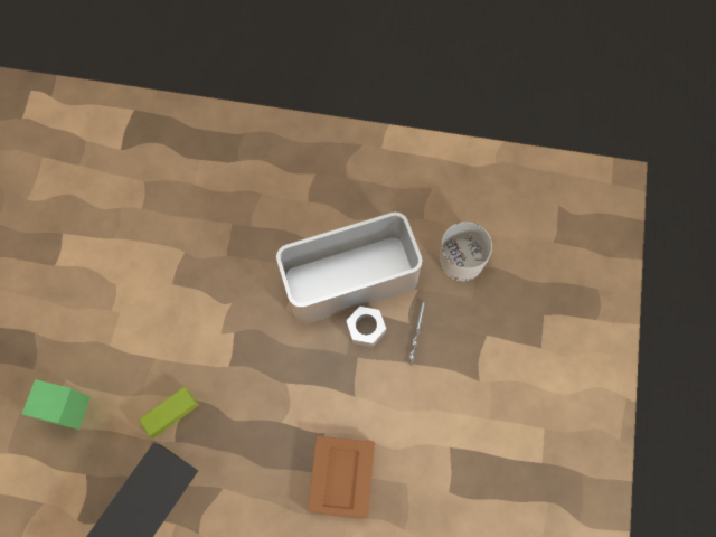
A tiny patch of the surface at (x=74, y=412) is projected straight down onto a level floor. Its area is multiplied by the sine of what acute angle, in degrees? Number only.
0
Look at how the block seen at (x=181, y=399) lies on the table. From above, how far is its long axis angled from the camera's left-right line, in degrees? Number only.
37
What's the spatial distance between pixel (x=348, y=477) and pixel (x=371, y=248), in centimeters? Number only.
26.0
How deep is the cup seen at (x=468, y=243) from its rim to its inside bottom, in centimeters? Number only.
4.6
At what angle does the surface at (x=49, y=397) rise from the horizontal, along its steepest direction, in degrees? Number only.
0
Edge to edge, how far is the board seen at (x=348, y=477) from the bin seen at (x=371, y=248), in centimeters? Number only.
12.8
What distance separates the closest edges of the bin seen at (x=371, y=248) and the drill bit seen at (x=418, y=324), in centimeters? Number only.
1.9
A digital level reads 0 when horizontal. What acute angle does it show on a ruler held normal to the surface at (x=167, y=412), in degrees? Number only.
90
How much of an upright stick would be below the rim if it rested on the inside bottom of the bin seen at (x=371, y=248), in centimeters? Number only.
6.5
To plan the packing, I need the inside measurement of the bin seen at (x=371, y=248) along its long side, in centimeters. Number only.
14.1
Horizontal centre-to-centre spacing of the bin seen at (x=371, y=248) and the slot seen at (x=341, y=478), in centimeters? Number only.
22.4
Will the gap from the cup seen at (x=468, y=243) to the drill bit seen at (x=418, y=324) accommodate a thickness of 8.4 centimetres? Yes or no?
No
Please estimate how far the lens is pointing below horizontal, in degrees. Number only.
71
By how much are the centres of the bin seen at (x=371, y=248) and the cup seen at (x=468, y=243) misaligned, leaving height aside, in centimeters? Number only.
13.2
